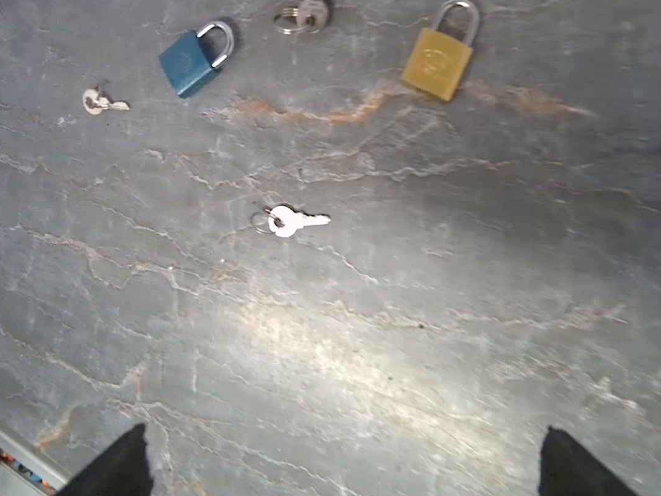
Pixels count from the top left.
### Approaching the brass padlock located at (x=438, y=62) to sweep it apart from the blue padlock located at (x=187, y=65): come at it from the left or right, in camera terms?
left

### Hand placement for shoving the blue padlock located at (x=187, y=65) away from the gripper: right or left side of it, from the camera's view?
right

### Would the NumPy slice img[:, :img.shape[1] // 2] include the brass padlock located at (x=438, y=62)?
no

